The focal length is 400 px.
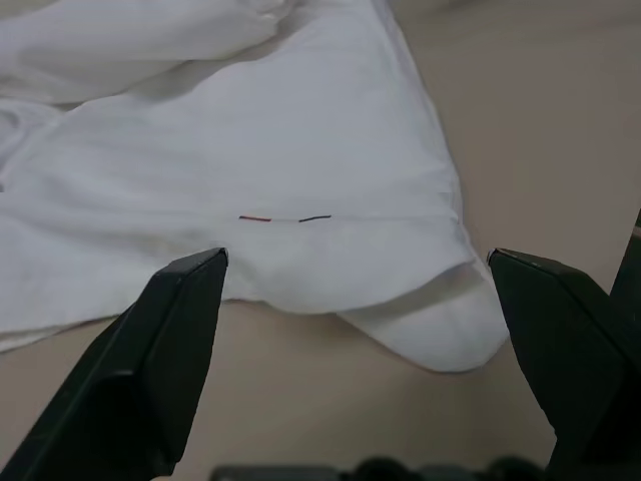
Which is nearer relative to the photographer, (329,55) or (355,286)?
(355,286)

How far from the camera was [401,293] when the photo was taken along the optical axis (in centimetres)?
14.9

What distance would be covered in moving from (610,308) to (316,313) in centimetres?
9.9

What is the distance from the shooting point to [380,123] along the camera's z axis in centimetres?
21.4

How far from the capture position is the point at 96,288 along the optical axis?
6.82 inches

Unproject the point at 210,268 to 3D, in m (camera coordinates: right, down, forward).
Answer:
(-0.025, 0.006, 0.089)

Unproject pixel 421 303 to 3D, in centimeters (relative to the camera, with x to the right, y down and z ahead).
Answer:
(3.7, 2.3, 14.7)

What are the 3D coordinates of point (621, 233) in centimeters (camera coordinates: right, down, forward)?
(12.2, -0.3, 15.9)

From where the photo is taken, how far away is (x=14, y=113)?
0.273 m

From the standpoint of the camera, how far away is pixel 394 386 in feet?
0.443

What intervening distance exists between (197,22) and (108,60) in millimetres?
63

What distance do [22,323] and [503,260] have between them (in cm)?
19.3

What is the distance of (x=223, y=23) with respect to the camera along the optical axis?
0.255m

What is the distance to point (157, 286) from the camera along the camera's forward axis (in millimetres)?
74

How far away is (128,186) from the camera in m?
0.208

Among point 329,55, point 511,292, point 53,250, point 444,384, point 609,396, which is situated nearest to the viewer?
point 609,396

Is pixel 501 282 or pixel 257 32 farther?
pixel 257 32

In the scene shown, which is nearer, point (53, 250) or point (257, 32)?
point (53, 250)

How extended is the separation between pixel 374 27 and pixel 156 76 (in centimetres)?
15.3

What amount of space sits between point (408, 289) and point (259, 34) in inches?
8.40

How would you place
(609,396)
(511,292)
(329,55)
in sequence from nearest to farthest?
(609,396), (511,292), (329,55)

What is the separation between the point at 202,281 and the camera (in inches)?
3.28

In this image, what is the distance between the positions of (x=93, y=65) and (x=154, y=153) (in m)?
0.090
